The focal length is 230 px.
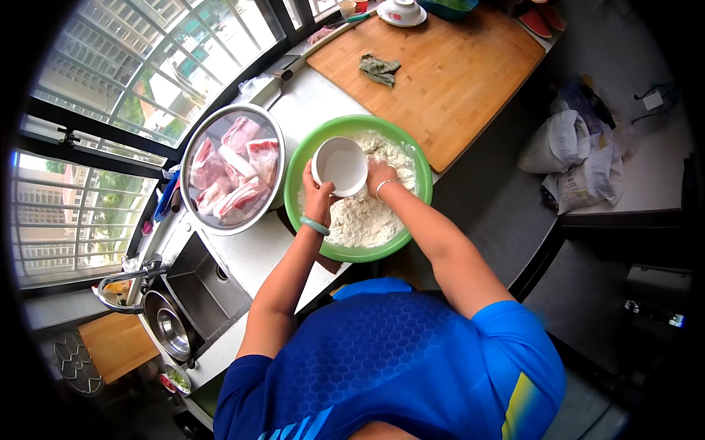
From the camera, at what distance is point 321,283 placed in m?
0.597

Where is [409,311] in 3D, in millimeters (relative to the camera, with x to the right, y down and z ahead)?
(60, 114, 232)

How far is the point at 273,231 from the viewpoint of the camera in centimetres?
61.7

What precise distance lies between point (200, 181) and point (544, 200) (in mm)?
1867

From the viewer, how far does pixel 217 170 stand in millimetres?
535

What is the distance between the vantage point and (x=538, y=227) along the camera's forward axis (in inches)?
47.76

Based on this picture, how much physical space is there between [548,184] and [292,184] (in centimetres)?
156.0

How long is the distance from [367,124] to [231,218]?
0.407 meters

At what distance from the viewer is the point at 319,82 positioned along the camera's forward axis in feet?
2.030

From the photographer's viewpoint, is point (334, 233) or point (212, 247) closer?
point (334, 233)

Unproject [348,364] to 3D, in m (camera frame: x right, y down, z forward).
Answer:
(-0.008, 0.150, 0.184)

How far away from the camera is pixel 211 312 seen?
2.537 feet

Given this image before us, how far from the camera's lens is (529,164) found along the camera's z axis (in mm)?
1156

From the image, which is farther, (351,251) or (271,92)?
(271,92)

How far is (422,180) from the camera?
50.5cm

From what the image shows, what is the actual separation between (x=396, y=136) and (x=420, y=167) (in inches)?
3.67

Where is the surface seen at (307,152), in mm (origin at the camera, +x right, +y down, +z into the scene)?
(-113, -134, 502)

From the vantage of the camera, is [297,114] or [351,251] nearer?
[351,251]

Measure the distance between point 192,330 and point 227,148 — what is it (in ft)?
2.515

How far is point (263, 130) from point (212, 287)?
0.725m

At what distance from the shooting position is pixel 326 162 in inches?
19.42
